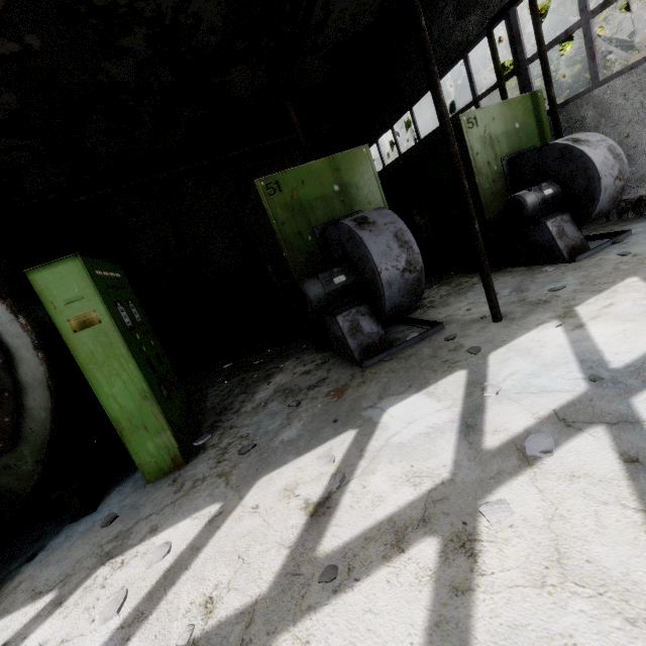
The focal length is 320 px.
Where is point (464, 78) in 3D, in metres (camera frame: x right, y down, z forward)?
(9.43, -16.27, 21.47)

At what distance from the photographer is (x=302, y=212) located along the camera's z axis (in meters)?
5.21

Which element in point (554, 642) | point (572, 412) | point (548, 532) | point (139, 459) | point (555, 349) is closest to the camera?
point (554, 642)

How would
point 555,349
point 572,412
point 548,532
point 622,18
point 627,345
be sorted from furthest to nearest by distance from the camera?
point 622,18 → point 555,349 → point 627,345 → point 572,412 → point 548,532

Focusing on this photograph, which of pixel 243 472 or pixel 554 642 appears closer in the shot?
pixel 554 642

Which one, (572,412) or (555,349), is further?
(555,349)

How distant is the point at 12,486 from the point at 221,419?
211 centimetres

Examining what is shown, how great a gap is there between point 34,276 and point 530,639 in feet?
14.0

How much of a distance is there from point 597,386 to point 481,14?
952cm

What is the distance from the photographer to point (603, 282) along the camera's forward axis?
4.12 metres

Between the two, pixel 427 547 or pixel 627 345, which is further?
pixel 627 345

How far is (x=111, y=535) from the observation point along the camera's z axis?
9.45 feet

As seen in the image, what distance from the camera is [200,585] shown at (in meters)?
2.03

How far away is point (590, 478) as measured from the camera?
5.75 ft

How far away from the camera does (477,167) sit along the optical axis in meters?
6.06

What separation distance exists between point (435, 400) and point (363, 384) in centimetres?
104

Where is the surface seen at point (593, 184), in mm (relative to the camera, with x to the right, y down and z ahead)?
(4245, -2182, 5078)

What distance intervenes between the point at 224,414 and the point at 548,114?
9214mm

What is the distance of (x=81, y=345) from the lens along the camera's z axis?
321 centimetres

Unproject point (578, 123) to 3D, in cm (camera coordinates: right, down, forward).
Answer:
(538, -419, 679)

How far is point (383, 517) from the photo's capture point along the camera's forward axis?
79.2 inches

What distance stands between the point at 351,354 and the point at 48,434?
11.2 feet

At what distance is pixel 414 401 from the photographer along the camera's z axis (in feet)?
10.3
